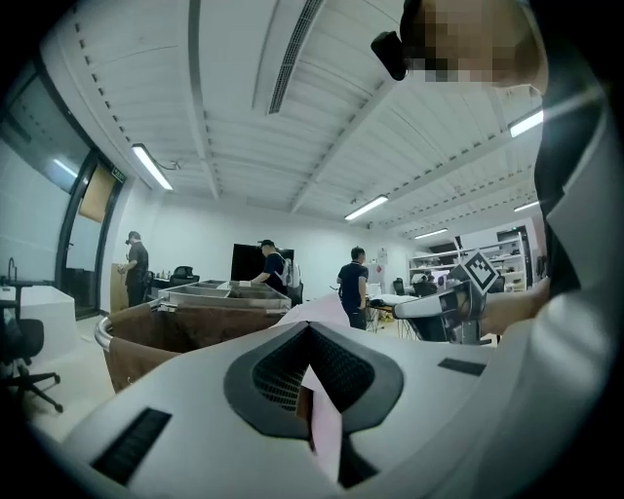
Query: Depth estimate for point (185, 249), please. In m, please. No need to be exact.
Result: 2.62 m
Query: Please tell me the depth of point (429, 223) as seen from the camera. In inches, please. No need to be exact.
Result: 166 in
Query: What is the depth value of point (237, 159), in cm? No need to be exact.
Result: 206 cm
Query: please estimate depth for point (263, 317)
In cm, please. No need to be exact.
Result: 44 cm
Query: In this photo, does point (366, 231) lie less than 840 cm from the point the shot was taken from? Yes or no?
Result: yes
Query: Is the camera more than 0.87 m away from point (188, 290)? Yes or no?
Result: no
